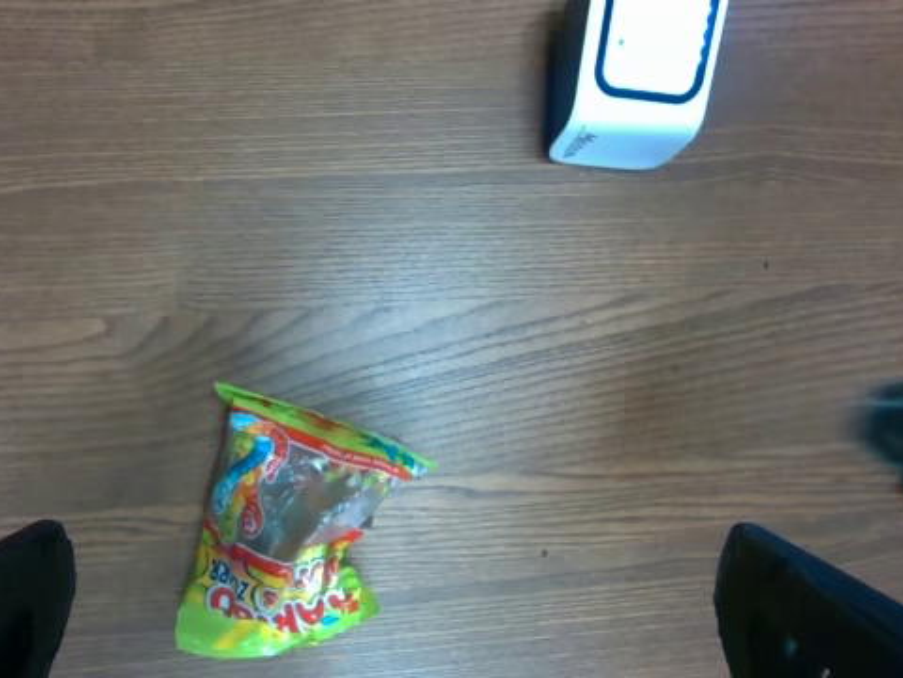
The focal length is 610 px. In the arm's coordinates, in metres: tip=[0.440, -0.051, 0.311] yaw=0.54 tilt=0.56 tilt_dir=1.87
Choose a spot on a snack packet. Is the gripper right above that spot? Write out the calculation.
Snack packet: pixel (311, 471)
Spot straight below the gripper: (316, 432)
Error right in the picture ≈ -0.003 m
Error up in the picture ≈ -0.023 m
Picture right, in the arm's axes = (cos(yaw), sin(yaw)) = (cos(0.54), sin(0.54)) = (0.858, 0.514)
Picture up, in the arm's axes = (-sin(yaw), cos(yaw)) = (-0.514, 0.858)
Move = error right · picture right + error up · picture up = -0.003 · (0.858, 0.514) + (-0.023) · (-0.514, 0.858) = (0.009, -0.021) m
Target = tip + move = (0.440, -0.051) + (0.009, -0.021) = (0.449, -0.072) m
Distance to move = √(0.009² + (-0.021)²) = 0.023 m
Lined up (within 0.02 m)? 0.023 ≥ 0.02, so no
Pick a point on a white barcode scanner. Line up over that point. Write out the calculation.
White barcode scanner: pixel (636, 46)
Spot straight below the gripper: (316, 432)
Error right in the picture ≈ 0.189 m
Error up in the picture ≈ 0.240 m
Picture right, in the arm's axes = (cos(yaw), sin(yaw)) = (cos(0.54), sin(0.54)) = (0.858, 0.514)
Picture up, in the arm's axes = (-sin(yaw), cos(yaw)) = (-0.514, 0.858)
Move = error right · picture right + error up · picture up = 0.189 · (0.858, 0.514) + 0.240 · (-0.514, 0.858) = (0.039, 0.303) m
Target = tip + move = (0.440, -0.051) + (0.039, 0.303) = (0.479, 0.252) m
Distance to move = √(0.039² + 0.303²) = 0.305 m
Lined up before moving (within 0.02 m)? 0.305 ≥ 0.02, so no
